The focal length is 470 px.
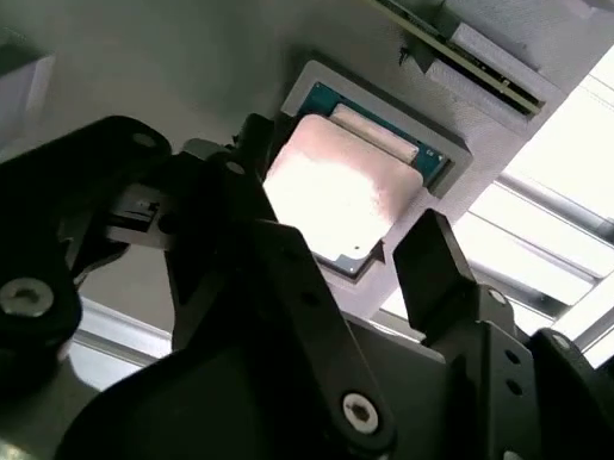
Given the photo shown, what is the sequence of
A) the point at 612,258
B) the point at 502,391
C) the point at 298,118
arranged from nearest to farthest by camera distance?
the point at 502,391 < the point at 298,118 < the point at 612,258

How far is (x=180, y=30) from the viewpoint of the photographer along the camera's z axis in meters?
0.136

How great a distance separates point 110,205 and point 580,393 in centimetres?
10.3

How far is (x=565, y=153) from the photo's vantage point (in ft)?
0.517

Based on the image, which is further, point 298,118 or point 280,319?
point 298,118

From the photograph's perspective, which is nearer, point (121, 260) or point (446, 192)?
point (446, 192)

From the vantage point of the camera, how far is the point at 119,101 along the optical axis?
14.9 cm

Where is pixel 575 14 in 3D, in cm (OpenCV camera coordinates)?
(7.5, -6.0, 12.7)

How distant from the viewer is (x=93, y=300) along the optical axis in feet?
0.646

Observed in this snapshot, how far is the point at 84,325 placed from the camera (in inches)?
8.49

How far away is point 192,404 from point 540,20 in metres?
0.132

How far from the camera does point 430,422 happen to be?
0.078m

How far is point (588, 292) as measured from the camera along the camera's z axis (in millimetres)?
193

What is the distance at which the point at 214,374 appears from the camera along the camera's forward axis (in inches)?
2.72

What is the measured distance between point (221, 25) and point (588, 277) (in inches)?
6.61

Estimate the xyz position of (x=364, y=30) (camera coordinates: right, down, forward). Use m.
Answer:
(0.016, -0.057, 0.133)

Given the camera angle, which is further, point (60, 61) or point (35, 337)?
point (60, 61)

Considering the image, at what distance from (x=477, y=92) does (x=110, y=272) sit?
0.149 metres

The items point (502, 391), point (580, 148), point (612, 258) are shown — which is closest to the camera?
point (502, 391)

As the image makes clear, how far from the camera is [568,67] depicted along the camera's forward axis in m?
0.135

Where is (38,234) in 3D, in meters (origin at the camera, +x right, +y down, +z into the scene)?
(-0.041, 0.001, 0.073)

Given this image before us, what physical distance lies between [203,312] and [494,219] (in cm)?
12.0
